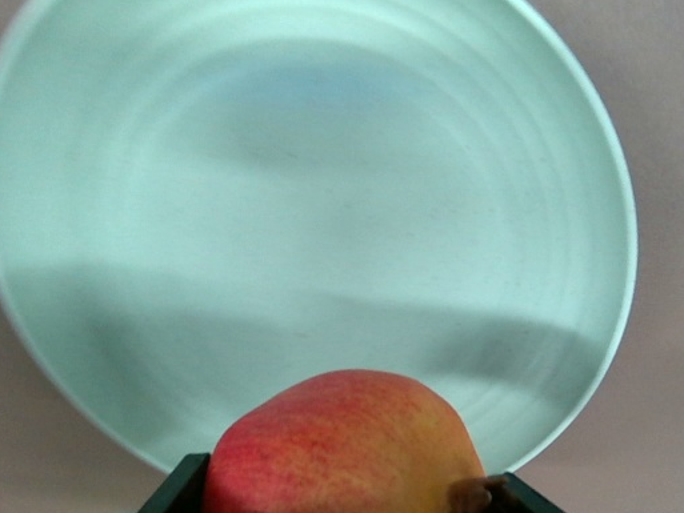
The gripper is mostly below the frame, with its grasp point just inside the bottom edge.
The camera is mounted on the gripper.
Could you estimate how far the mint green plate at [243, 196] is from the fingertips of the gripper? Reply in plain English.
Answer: It's 111 mm.
